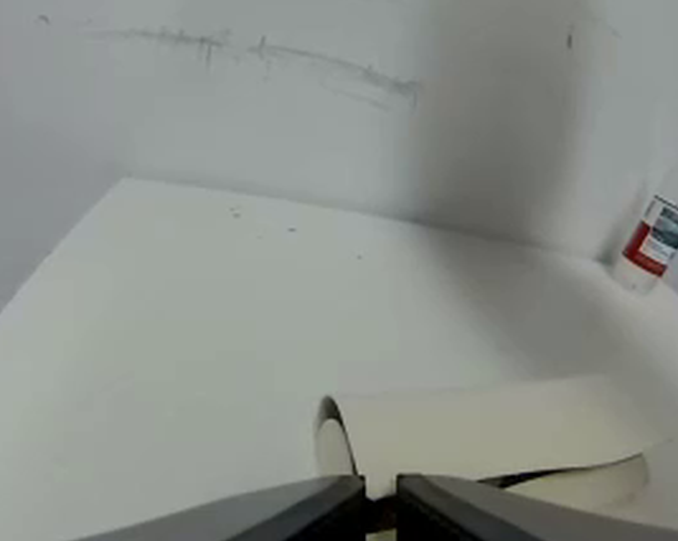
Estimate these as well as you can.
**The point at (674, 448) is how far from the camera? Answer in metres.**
About 0.207 m

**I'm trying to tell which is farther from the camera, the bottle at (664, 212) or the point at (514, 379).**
The bottle at (664, 212)

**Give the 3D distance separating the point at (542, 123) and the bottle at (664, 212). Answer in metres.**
About 0.199 m

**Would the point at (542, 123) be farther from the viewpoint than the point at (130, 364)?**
Yes

